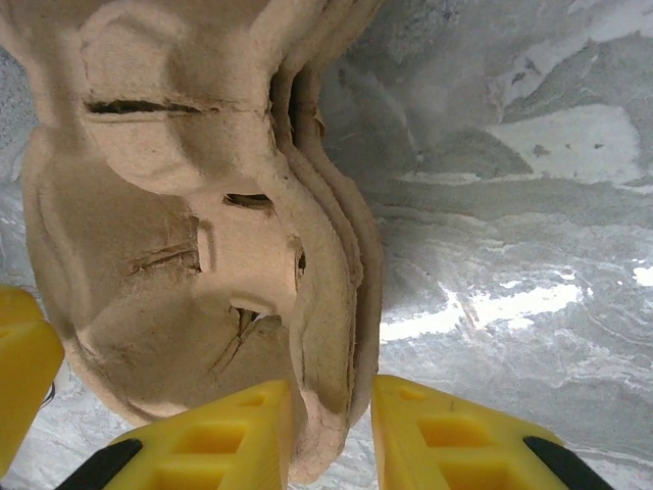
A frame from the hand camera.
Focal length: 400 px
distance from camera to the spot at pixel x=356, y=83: 12.1 centimetres
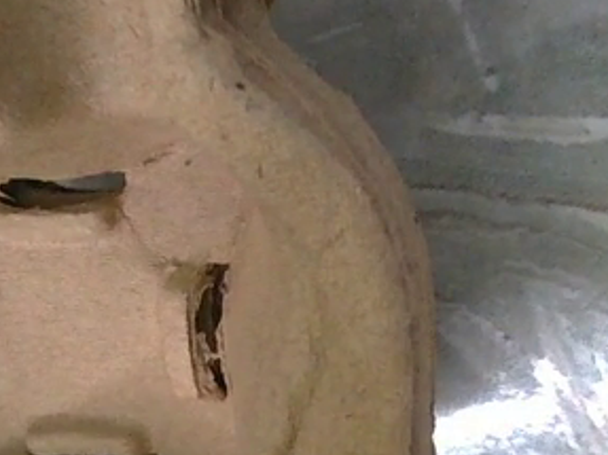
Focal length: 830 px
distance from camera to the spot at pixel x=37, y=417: 12.9 centimetres
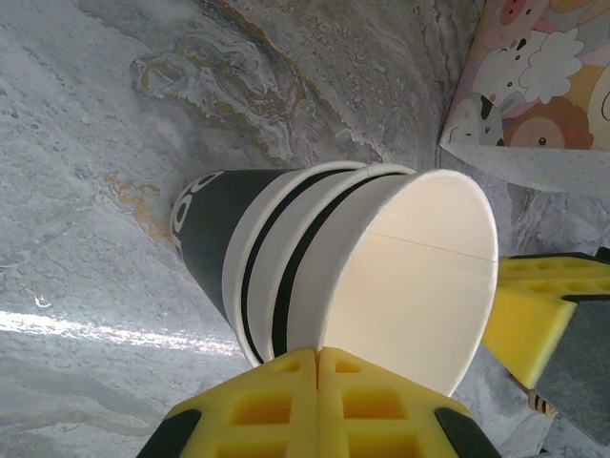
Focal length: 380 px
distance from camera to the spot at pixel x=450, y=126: 30.6 centimetres
